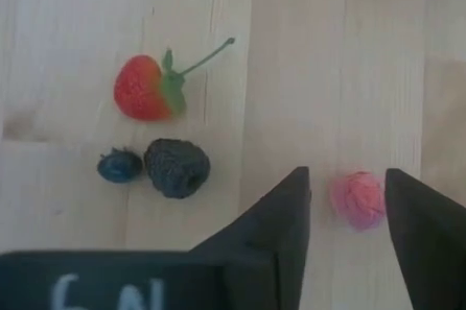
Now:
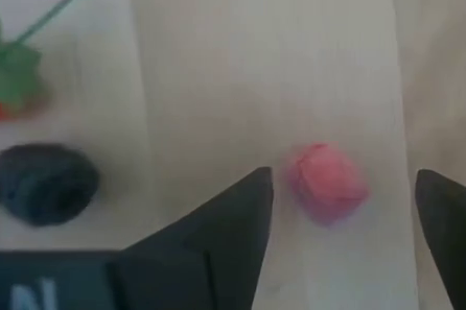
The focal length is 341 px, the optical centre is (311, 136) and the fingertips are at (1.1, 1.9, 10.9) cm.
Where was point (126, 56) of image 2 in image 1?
[239, 94]
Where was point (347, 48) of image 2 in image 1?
[386, 107]
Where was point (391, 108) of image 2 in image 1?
[412, 153]
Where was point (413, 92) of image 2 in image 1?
[429, 145]
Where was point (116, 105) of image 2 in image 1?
[227, 125]
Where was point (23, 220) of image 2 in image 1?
[160, 192]
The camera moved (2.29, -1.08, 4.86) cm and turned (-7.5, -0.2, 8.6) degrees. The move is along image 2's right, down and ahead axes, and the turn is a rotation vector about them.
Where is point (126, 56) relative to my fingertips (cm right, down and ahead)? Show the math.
Match in image 1: (239, 94)
Lens distortion: small
With the camera's turn undone = (239, 94) rotated by (7.5, 0.2, -8.6) degrees = (230, 59)
Parallax in x = 230 - 126 = 104 px
Pixels from centre = 230 - 311 = -81 px
Depth = (focal length × move right - pixels from centre × move ahead) / parallax = (341 × 2.29 - (-81) × 4.86) / 104 = (780.89 - (-393.66)) / 104 = 1174.55 / 104 = 11.3 cm
Right of the camera = (x - centre x) × depth / focal length = (126 - 311) × 11.3 / 341 = -6.1 cm
Down from the camera = (y - centre y) × depth / focal length = (56 - 136) × 11.3 / 341 = -2.7 cm
Offset = (right, down, depth) - fingertips = (-6.1, -2.7, 11.3) - (1.1, 1.9, 10.9) = (-7.2, -4.6, 0.4) cm
Is that point where the fingertips would close? no
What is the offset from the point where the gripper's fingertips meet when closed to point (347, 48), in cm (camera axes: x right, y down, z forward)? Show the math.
Match in image 1: (386, 107)
Lens distortion: small
With the camera's turn undone = (386, 107) rotated by (7.5, 0.2, -8.6) degrees = (380, 50)
Parallax in x = 380 - 347 = 33 px
Pixels from centre = 380 - 311 = 69 px
Depth = (focal length × move right - pixels from centre × move ahead) / parallax = (341 × 2.29 - 69 × 4.86) / 33 = (780.89 - 335.34) / 33 = 445.55 / 33 = 13.5 cm
Right of the camera = (x - centre x) × depth / focal length = (347 - 311) × 13.5 / 341 = 1.4 cm
Down from the camera = (y - centre y) × depth / focal length = (48 - 136) × 13.5 / 341 = -3.5 cm
Offset = (right, down, depth) - fingertips = (1.4, -3.5, 13.5) - (1.1, 1.9, 10.9) = (0.3, -5.4, 2.6) cm
Is that point where the fingertips would close? no
